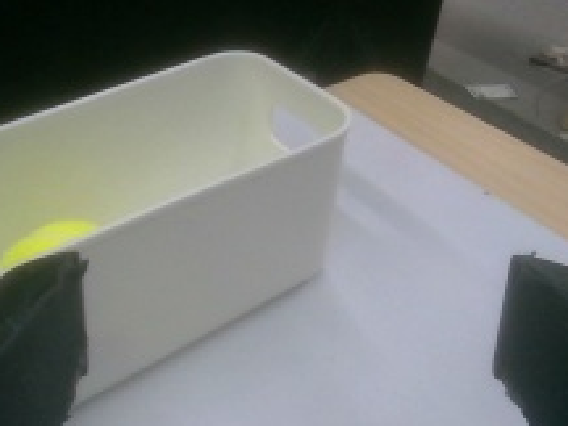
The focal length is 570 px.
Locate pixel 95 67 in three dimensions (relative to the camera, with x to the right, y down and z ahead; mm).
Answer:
(-389, -301, 1172)

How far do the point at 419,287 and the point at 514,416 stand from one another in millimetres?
82

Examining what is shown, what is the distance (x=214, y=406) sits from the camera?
0.829 feet

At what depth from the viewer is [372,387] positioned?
0.264 m

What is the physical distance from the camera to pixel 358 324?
0.293 meters

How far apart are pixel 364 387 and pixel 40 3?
1022 mm

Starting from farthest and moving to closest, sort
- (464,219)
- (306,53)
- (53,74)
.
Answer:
(306,53) → (53,74) → (464,219)

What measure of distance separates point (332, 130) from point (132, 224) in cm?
11.1

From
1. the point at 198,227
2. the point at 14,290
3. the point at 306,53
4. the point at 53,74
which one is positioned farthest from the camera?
the point at 306,53

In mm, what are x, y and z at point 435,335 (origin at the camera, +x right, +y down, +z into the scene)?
(75, 62, 290)

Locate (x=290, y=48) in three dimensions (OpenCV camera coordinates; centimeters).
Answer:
(1.3, -41.2, 147.1)

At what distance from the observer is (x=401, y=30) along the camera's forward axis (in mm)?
1456

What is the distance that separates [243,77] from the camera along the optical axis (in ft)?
1.027

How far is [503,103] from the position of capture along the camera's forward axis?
1886 millimetres

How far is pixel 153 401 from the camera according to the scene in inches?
9.95

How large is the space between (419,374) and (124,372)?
13.7 centimetres

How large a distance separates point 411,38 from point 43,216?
132.5cm

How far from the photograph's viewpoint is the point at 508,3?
2.526 meters

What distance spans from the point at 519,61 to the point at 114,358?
7.108ft

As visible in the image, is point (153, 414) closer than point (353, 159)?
Yes

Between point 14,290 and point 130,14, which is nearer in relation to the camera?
point 14,290

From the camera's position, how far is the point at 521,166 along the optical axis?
0.444 m
